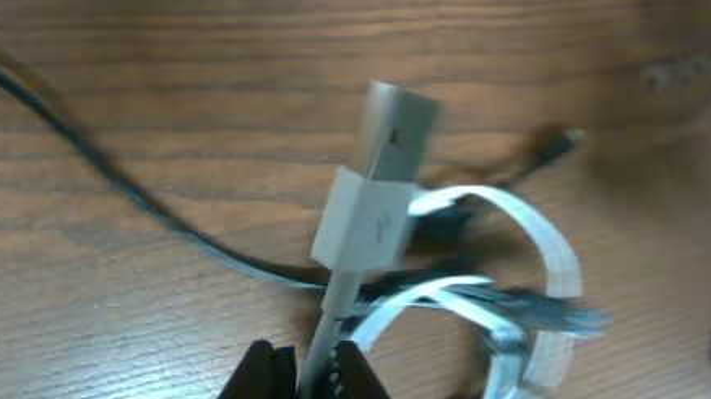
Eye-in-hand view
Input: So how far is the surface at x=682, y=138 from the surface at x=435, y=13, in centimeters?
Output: 17.2
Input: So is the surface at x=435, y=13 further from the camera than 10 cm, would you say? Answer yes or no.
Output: yes
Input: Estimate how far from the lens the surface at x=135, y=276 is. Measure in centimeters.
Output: 20.4
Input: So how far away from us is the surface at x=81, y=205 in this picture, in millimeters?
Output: 196
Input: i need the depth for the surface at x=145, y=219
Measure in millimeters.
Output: 205
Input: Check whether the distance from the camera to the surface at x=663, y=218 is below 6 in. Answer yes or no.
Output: no
